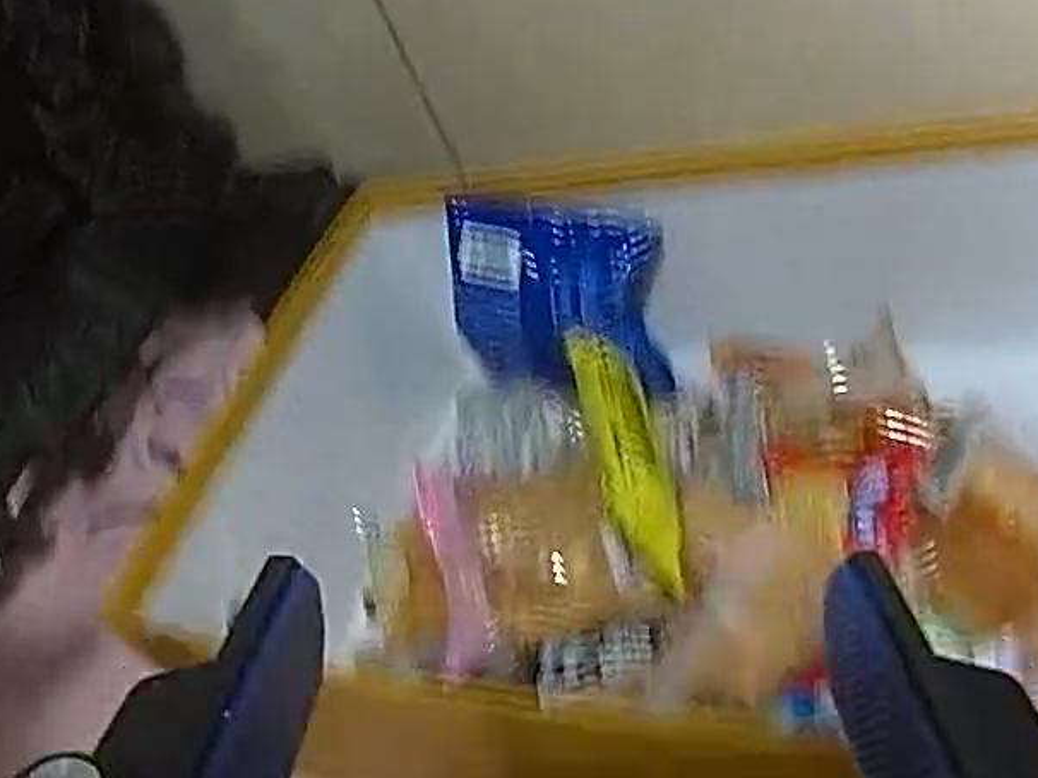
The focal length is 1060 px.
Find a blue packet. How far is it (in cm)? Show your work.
Position in the image: (538, 275)
Endpoints: (452, 290), (644, 301)
Apparent span = sqrt((644 - 452)^2 + (301 - 290)^2) = 192 px
True span ≈ 8.3 cm
Distance from the camera = focal length * true span / apparent span = 1060 * 8.3 / 192 = 45.8 cm
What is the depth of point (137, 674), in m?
0.46
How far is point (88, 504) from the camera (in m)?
0.56
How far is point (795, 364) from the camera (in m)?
0.41
